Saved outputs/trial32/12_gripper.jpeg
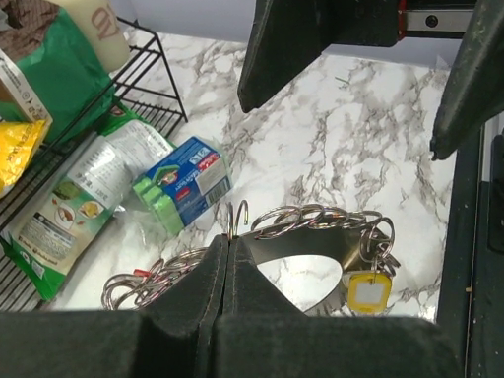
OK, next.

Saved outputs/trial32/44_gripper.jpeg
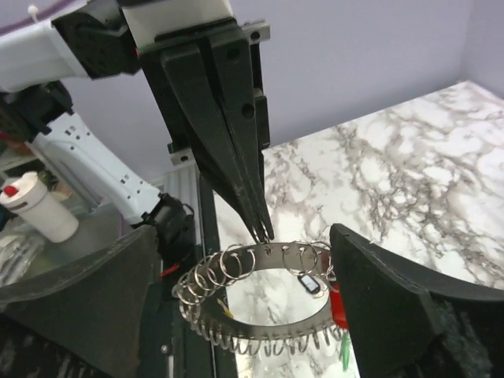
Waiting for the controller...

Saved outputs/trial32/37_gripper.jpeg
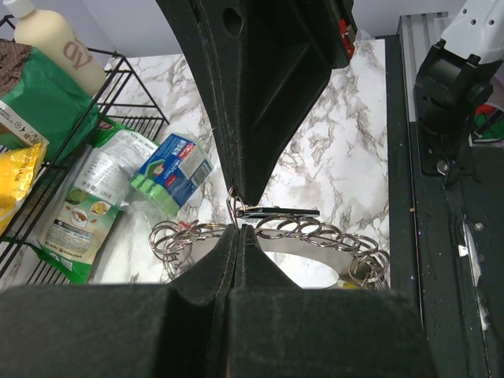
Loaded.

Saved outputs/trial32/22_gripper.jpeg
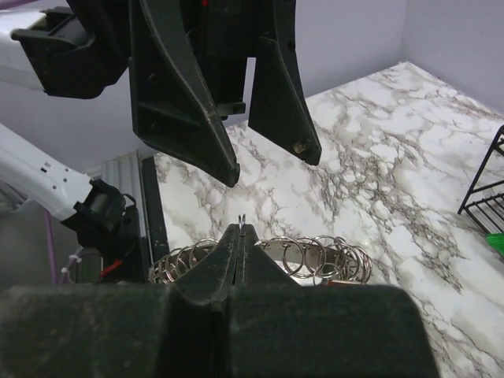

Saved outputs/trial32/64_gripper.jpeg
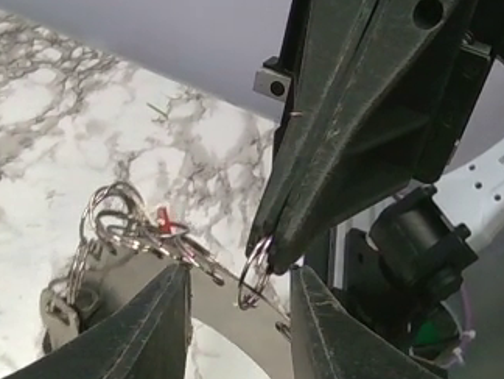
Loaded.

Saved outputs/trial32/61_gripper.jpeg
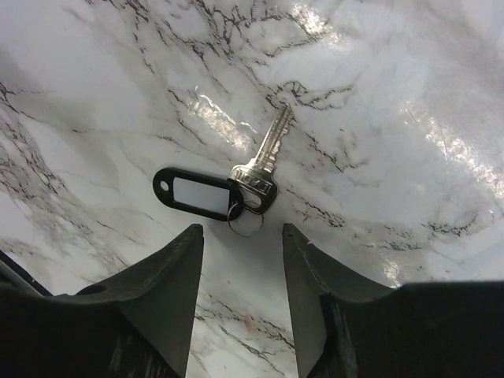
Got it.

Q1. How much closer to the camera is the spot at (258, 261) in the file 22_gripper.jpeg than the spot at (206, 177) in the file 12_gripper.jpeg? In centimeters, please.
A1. 42.2 centimeters.

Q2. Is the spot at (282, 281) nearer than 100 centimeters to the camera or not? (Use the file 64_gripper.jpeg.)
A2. Yes.

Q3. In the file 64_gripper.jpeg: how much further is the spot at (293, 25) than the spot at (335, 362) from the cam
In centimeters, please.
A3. 14.0 centimeters.

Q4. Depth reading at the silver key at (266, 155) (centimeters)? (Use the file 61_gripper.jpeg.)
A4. 14.3 centimeters.

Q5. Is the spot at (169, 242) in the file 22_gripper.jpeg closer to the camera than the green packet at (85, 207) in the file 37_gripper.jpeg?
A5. No.

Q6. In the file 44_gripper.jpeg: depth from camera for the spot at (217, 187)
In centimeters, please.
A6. 22.7 centimeters.

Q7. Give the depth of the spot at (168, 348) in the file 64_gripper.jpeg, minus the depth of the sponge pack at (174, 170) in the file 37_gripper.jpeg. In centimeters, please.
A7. -37.6 centimeters.

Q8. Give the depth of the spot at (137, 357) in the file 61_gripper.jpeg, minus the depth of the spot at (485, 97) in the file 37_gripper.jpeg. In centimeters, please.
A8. -33.9 centimeters.

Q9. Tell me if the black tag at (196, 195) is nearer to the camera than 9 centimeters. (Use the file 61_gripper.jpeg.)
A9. No.

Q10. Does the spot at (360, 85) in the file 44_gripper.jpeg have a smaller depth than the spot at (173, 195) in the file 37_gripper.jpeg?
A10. No.

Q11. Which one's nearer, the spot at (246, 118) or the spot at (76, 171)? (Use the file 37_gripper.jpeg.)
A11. The spot at (246, 118).

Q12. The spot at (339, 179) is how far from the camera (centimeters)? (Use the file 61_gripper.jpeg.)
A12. 13.9 centimeters.

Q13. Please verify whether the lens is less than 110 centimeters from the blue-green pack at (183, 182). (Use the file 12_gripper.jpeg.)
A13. Yes.

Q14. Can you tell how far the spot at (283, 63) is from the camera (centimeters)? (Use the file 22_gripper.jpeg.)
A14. 19.9 centimeters.

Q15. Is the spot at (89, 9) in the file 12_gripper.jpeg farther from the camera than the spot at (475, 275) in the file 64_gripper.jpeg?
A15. No.

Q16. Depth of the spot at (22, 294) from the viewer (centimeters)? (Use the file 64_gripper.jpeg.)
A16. 49.6 centimeters.

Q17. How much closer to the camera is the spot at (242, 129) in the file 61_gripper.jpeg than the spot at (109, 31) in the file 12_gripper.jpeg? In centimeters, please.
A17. 36.3 centimeters.

